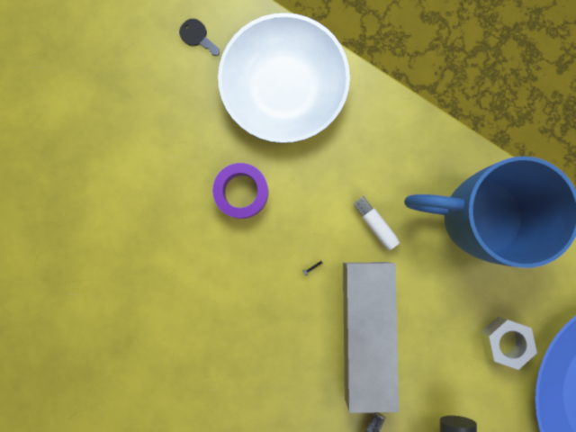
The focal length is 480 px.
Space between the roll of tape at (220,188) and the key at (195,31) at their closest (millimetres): 109
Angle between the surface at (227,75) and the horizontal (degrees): 52
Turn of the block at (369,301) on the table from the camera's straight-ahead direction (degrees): 2
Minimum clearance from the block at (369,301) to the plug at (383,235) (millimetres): 11
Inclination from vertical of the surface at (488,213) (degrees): 90
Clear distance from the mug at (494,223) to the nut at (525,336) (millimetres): 53
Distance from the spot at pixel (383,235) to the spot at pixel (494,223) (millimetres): 106
